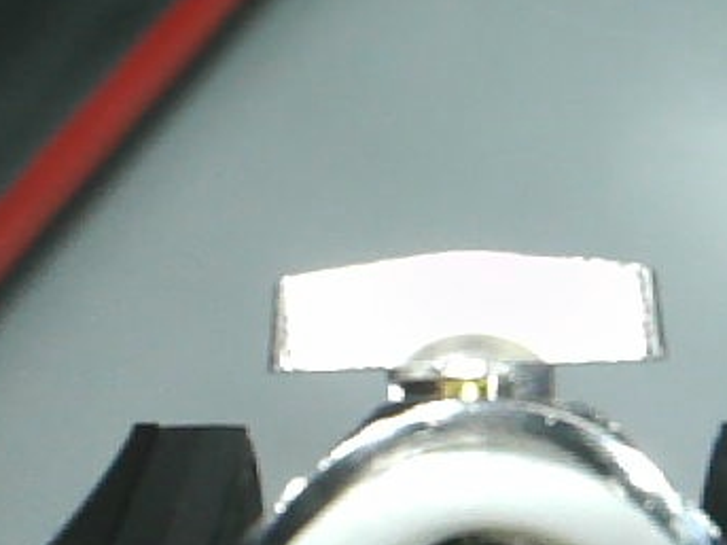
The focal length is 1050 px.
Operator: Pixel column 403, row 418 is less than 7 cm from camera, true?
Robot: no
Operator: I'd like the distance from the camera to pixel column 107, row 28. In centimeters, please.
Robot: Maybe 146.4 cm.
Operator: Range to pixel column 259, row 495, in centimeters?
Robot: Around 13.9 cm.
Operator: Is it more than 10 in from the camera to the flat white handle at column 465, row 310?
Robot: no
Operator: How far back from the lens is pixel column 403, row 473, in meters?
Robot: Looks like 0.107 m.
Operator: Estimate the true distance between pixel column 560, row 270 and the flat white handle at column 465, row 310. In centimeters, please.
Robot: 2.4 cm
